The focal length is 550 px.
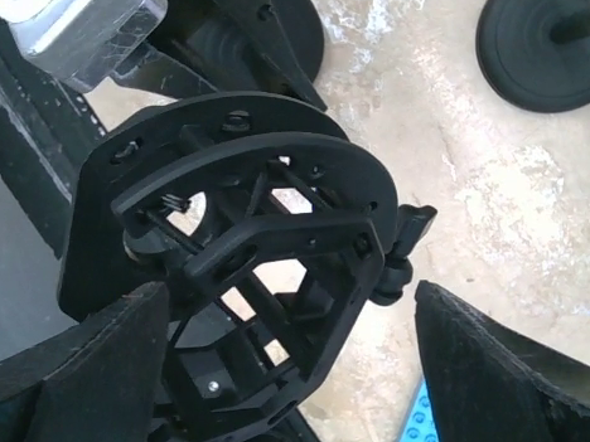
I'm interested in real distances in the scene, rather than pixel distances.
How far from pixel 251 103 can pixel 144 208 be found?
3.9cm

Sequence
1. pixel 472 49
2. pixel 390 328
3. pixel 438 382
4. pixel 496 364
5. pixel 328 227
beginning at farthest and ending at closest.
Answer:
pixel 390 328
pixel 472 49
pixel 328 227
pixel 438 382
pixel 496 364

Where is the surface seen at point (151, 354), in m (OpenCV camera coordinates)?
(-0.034, 0.031, 0.128)

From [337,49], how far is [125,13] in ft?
0.94

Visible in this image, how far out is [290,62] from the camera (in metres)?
0.27

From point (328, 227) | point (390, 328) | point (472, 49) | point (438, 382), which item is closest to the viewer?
point (438, 382)

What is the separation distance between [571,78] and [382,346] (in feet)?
0.84

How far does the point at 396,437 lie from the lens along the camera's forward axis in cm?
48.9

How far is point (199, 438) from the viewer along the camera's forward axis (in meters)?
0.17

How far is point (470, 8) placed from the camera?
406 millimetres

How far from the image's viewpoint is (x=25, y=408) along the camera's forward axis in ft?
0.24

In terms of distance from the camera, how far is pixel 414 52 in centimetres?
42.0

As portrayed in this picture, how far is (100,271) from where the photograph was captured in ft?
0.51

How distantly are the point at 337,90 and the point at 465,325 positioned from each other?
347 millimetres

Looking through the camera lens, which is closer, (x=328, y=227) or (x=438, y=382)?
(x=438, y=382)

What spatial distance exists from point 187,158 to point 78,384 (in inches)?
2.64

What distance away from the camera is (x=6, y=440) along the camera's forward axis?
0.229ft

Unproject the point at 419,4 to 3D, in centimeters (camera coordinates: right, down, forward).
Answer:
(9.3, -16.3, 41.2)

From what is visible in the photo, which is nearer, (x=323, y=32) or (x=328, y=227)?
(x=328, y=227)

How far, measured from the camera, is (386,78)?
16.85 inches

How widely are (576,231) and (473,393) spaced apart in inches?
14.54

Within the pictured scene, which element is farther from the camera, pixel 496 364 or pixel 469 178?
pixel 469 178

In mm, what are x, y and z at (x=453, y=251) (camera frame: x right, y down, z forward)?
(129, 25, 445)
